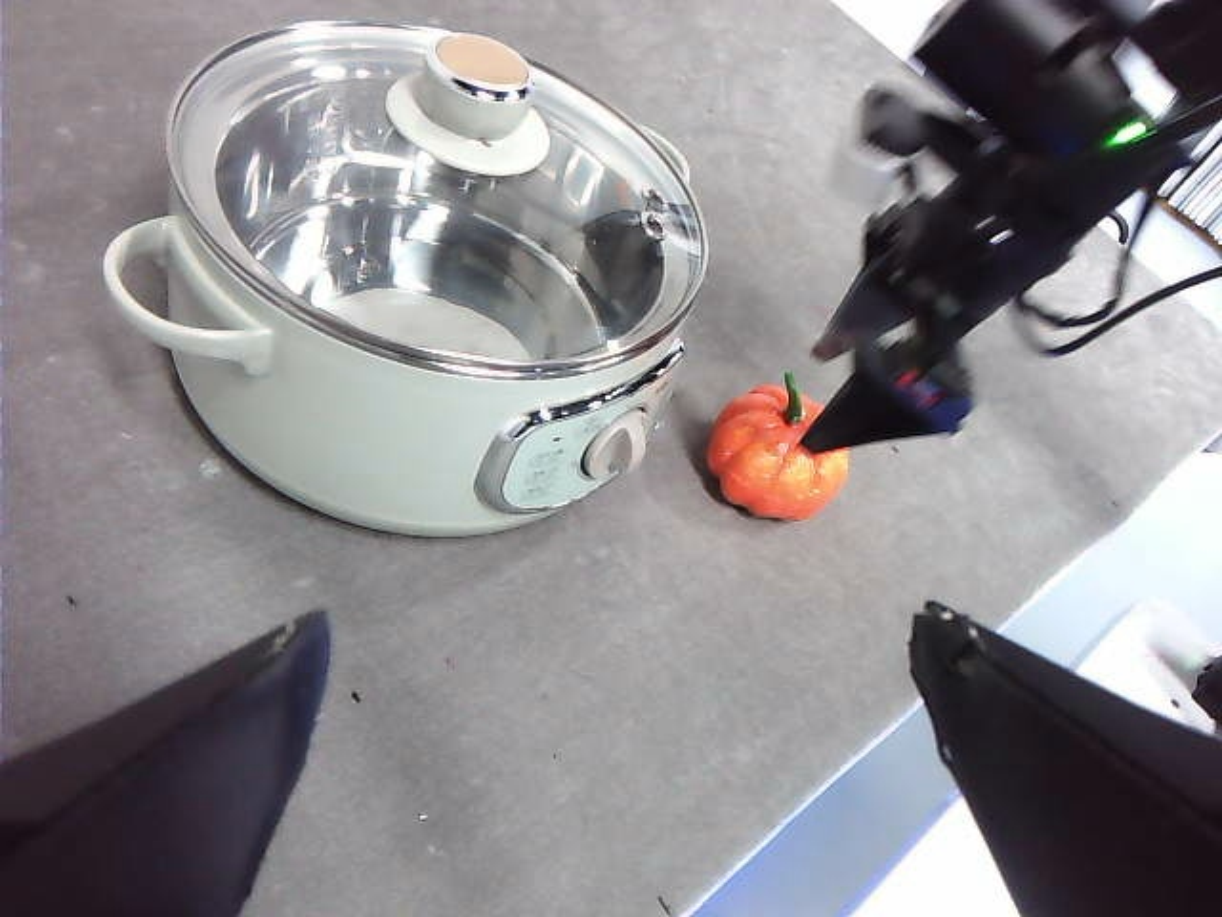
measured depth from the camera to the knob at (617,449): 0.40 meters.
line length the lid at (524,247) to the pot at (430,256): 0.06 meters.
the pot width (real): 0.23 meters.
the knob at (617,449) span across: 0.04 meters.
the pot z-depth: 0.52 meters.
